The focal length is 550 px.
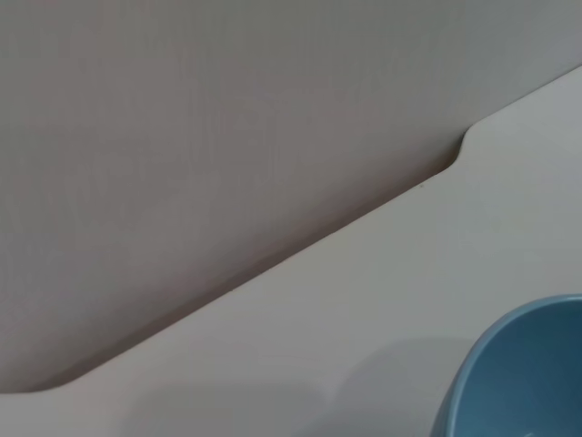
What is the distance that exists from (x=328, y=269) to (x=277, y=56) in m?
0.148

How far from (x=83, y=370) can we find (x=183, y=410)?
3.51 inches

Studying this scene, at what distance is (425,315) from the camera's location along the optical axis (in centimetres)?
34.5

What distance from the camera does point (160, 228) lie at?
1.023 ft

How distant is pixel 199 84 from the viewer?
261 millimetres

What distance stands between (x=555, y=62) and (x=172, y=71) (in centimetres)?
37.9

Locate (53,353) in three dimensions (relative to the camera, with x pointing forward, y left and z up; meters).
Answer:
(0.328, 0.136, -0.078)

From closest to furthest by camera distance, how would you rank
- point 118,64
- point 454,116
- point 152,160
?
point 118,64, point 152,160, point 454,116

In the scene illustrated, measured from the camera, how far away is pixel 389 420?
0.302 m

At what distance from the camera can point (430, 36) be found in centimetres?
34.8

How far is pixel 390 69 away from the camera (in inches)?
13.60

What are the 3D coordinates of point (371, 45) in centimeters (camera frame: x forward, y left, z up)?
(31.9, -4.9, 10.0)

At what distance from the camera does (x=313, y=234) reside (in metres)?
0.420

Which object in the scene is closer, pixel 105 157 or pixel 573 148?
pixel 105 157

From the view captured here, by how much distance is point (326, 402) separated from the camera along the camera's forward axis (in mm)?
307

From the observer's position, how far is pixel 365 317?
34.3cm

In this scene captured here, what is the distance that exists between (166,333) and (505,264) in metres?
0.224

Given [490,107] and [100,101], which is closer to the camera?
[100,101]

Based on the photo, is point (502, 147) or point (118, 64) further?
point (502, 147)

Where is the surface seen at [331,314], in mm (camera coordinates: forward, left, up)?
(344, -29, -58)

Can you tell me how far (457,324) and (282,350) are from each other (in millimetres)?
109

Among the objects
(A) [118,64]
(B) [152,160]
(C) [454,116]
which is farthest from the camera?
(C) [454,116]

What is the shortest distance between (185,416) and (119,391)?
0.041 m
